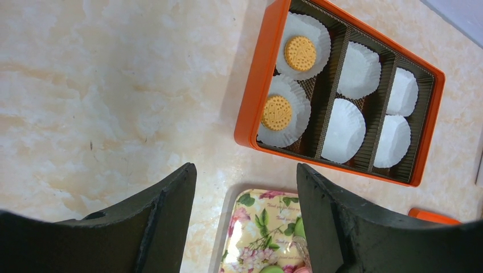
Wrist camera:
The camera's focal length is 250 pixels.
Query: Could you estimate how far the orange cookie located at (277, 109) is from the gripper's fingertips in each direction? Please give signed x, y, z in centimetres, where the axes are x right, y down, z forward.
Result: [4.4, -5.6, 18.5]
